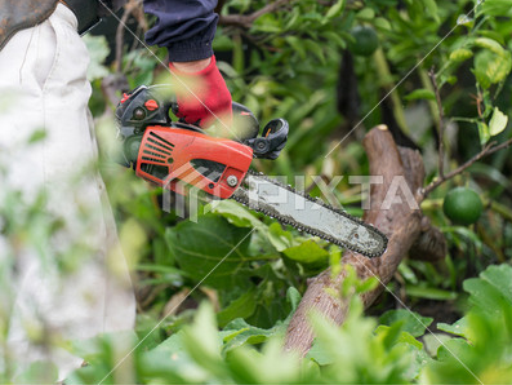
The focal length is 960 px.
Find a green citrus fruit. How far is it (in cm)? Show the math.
Position in the image: (462, 206)
Edges: (445, 198), (480, 213)
Size in the image = sqrt((480 - 445)^2 + (213 - 198)^2) = 38 px
Real size ≈ 6.7 cm
Distance = focal length * real size / size in the image = 960 * 6.7 / 38 = 169.3 cm
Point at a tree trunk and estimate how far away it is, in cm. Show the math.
Position in the image: (386, 221)
Edges: (306, 353), (419, 154)
Size in the image = sqrt((419 - 306)^2 + (353 - 154)^2) = 229 px
Real size ≈ 37.8 cm
Distance = focal length * real size / size in the image = 960 * 37.8 / 229 = 158.5 cm
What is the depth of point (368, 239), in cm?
149.5
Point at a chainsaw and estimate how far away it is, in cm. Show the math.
Position in the image: (228, 168)
Edges: (118, 111), (386, 246)
Size in the image = sqrt((386 - 118)^2 + (246 - 111)^2) = 300 px
Real size ≈ 44.6 cm
Distance = focal length * real size / size in the image = 960 * 44.6 / 300 = 142.7 cm
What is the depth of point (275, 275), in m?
1.594
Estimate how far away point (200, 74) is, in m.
1.408
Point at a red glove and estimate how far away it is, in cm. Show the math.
Position in the image: (203, 97)
Edges: (172, 63), (226, 129)
Size in the image = sqrt((226 - 172)^2 + (129 - 63)^2) = 85 px
Real size ≈ 12.7 cm
Distance = focal length * real size / size in the image = 960 * 12.7 / 85 = 143.4 cm
